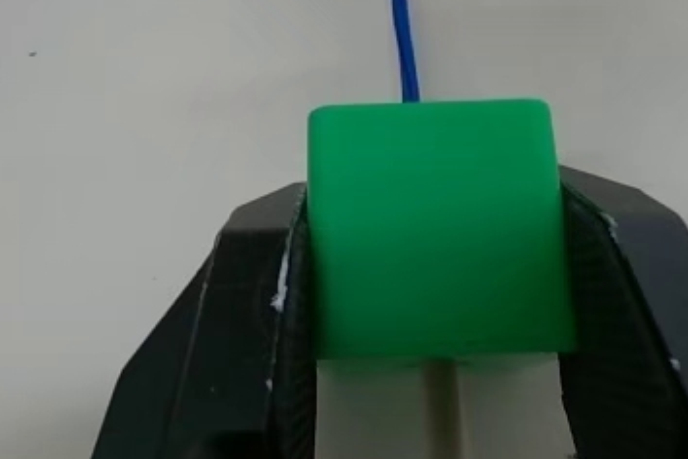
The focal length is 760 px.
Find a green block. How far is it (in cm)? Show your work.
Position in the image: (434, 197)
Edges: (431, 104), (446, 356)
Size in the image = √((446 − 431)² + (356 − 104)²) = 252 px
Physical size ≈ 2.7 cm
Distance = focal length × physical size / size in the image = 760 × 2.7 / 252 = 8.1 cm
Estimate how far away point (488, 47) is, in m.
0.12
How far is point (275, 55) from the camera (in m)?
0.12
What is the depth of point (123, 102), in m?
0.12
